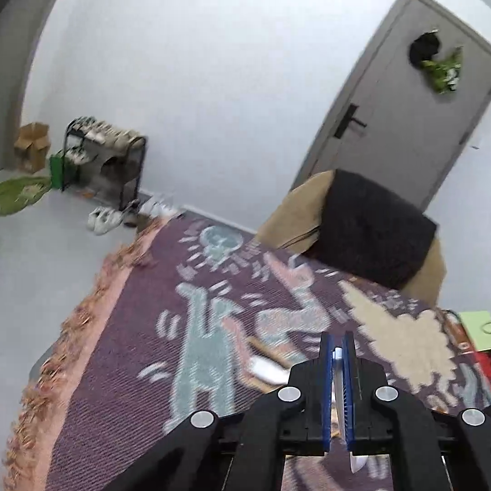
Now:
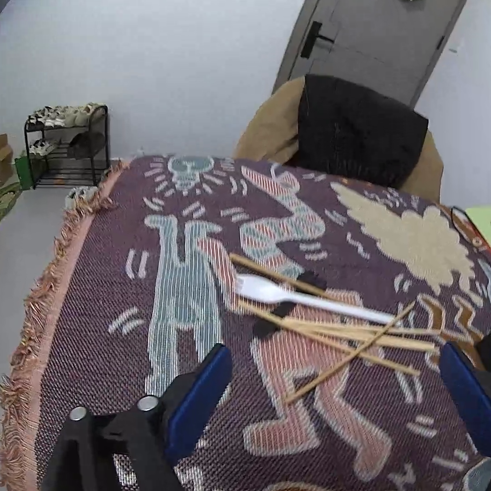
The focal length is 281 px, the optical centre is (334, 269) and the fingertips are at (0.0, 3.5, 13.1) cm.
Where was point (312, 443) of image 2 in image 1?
out of view
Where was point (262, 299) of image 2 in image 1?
[268, 379]
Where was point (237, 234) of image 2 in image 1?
[254, 318]
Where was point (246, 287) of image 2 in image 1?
[257, 367]
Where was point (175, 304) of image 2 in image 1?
[197, 368]
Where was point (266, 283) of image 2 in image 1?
[274, 366]
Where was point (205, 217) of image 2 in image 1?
[229, 296]
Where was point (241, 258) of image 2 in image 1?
[255, 342]
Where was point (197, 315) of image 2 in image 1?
[214, 381]
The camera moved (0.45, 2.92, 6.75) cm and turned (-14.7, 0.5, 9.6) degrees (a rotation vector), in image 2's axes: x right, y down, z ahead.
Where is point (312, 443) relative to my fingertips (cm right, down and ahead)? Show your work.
Same point in image 1: out of view, so can't triangulate
Depth by eye ≈ 18.4 cm
Right of the camera ≈ -1.6 cm
Down from the camera ≈ 13.3 cm
Offset = (right, down, depth) - fingertips = (-1.6, 13.3, 18.4) - (0.0, 3.5, 13.1) = (-1.6, 9.8, 5.3) cm
Would the fingertips close on that exact spot? no
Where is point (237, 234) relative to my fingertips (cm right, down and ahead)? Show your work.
Same point in image 1: (254, 318)
Lens distortion: too large to triangulate
Depth by eye ≈ 31.3 cm
Right of the camera ≈ -11.3 cm
Down from the camera ≈ -4.0 cm
Offset = (right, down, depth) - fingertips = (-11.3, -4.0, 31.3) - (0.0, 3.5, 13.1) = (-11.3, -7.5, 18.2) cm
Would the fingertips close on that exact spot? no
